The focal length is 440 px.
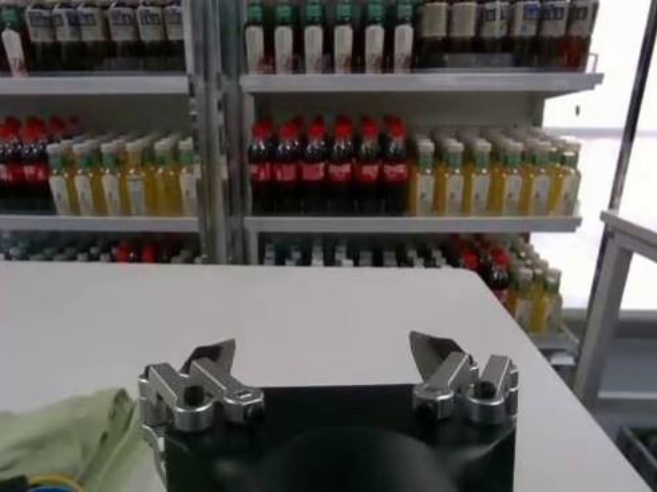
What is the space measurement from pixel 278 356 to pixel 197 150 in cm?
71.5

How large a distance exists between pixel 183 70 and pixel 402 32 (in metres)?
0.548

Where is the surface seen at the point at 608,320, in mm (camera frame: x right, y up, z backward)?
(654, -174, -1051)

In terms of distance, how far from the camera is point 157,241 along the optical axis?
135.7 centimetres

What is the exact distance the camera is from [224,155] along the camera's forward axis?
104.4 centimetres

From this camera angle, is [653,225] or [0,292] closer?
[0,292]

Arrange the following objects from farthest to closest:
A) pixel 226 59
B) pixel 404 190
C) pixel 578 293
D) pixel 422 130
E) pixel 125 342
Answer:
pixel 578 293 > pixel 422 130 > pixel 404 190 > pixel 226 59 > pixel 125 342

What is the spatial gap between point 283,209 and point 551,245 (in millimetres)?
1011

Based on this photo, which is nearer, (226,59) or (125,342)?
(125,342)

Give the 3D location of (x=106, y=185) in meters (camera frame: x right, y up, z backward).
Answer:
(-0.597, 0.163, -1.170)

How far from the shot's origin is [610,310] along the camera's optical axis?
1.046 m

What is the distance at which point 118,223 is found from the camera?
117.4 centimetres

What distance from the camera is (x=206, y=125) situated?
1019 millimetres

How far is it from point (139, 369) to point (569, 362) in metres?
1.146

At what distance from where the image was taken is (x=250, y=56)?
1093 millimetres

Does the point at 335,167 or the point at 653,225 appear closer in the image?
the point at 653,225

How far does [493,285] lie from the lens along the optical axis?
1.218 metres

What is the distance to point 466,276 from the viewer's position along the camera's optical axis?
25.60 inches

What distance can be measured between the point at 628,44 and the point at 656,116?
26.2 cm

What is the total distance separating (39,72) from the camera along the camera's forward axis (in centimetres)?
112.5

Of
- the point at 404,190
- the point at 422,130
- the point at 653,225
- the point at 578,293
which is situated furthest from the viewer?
the point at 578,293

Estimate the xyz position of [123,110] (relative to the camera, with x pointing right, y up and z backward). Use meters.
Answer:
(-0.666, 0.441, -1.419)

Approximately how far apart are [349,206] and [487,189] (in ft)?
1.174
